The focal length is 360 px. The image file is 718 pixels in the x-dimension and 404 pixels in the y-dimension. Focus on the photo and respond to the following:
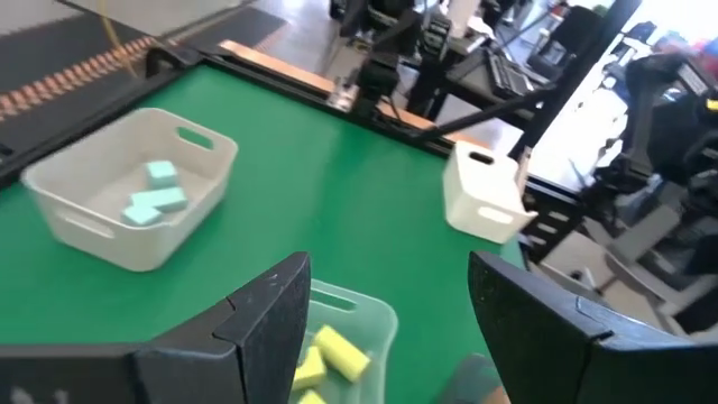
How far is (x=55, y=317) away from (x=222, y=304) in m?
0.38

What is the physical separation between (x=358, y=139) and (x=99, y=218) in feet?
1.62

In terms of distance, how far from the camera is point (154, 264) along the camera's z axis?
1.307 ft

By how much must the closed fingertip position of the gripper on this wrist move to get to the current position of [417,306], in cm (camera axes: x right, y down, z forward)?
(6.5, 11.7, 37.8)

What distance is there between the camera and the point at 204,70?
73.9cm

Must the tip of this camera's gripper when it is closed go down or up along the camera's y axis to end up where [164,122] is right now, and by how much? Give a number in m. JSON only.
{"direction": "up", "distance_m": 0.132}

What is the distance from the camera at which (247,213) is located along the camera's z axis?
0.51m

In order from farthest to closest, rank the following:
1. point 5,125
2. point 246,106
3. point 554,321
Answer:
point 5,125 → point 246,106 → point 554,321

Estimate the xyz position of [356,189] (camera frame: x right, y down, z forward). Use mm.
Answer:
(-10, -28, 627)

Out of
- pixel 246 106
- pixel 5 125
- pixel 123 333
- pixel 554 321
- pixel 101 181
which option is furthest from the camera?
pixel 5 125

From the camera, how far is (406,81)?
1103mm

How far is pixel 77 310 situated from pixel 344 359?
0.27 m

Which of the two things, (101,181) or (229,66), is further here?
(229,66)

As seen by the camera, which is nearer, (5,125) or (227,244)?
(227,244)

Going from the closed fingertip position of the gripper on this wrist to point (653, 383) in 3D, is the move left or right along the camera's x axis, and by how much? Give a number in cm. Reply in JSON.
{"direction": "right", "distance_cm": 3.0}

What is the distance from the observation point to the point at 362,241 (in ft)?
1.78

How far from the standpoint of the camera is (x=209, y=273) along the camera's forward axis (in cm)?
42.2

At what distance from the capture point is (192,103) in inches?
25.44

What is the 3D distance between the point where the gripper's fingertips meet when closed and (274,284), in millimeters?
42

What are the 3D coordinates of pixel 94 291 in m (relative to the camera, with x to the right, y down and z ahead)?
(-0.272, 0.087, 0.366)

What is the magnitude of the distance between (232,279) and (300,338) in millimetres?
366

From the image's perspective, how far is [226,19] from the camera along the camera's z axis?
295.5cm

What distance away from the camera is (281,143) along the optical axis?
64.8cm

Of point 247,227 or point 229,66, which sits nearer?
point 247,227

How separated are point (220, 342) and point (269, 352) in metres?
0.02

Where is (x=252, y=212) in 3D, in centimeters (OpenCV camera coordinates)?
(-15.4, 1.0, 51.3)

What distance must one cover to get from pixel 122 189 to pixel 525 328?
1.697ft
